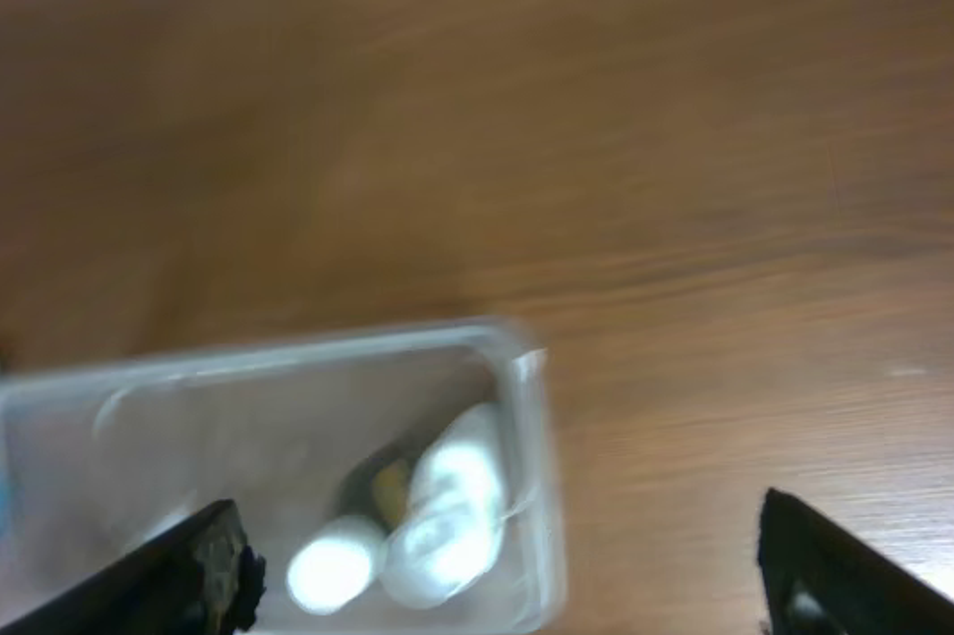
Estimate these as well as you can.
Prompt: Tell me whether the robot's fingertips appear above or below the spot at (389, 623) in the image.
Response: above

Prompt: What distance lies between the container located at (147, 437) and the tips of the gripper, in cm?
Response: 36.6 cm

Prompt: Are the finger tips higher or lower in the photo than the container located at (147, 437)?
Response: lower

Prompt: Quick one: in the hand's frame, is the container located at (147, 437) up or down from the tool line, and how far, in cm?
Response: 16.0 cm down

